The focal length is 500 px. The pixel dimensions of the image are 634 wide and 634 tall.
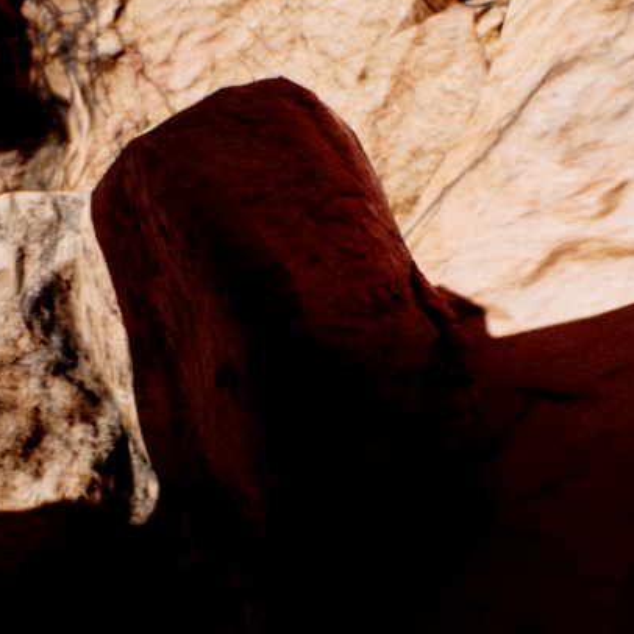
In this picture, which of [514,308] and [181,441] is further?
[514,308]

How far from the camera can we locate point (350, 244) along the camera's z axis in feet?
9.59

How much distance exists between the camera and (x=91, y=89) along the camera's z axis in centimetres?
1365

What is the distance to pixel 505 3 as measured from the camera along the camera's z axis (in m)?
12.2

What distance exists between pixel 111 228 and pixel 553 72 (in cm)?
772

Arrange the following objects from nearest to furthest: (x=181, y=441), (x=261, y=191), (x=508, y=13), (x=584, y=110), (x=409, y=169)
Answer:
(x=261, y=191) < (x=181, y=441) < (x=584, y=110) < (x=409, y=169) < (x=508, y=13)

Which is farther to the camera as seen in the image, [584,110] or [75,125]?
[75,125]

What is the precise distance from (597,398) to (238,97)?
3555 millimetres

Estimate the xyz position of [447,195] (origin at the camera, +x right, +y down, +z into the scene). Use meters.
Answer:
(2.27, -2.03, 9.10)

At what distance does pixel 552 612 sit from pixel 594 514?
0.74 metres

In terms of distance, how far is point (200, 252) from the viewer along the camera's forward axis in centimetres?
285

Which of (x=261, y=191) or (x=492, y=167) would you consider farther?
(x=492, y=167)

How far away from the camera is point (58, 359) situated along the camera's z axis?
5.40 metres

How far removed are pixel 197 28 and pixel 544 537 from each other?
14.3m

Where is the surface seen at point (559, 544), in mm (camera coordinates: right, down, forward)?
(1650, 1549, 3214)

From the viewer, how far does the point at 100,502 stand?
15.7 feet

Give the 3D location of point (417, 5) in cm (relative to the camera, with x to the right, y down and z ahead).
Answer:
(223, -678, 1221)

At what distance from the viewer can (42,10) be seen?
14.0 m

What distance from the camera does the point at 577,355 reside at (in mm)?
4475

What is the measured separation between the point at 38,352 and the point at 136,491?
1.85 metres

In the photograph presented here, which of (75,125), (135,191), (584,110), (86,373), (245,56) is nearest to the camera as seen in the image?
(135,191)

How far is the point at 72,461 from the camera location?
16.2 feet

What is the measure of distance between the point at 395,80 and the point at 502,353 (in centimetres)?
804
